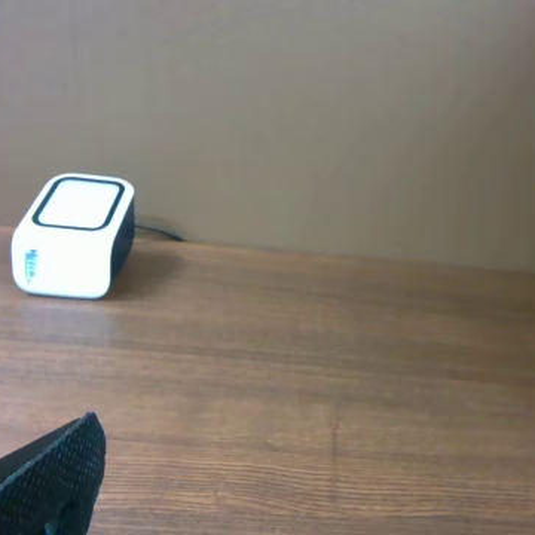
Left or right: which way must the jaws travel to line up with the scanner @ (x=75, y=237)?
Left.
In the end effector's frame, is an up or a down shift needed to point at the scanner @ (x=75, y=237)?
Down.
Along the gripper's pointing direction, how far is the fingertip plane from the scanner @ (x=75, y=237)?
350 millimetres.
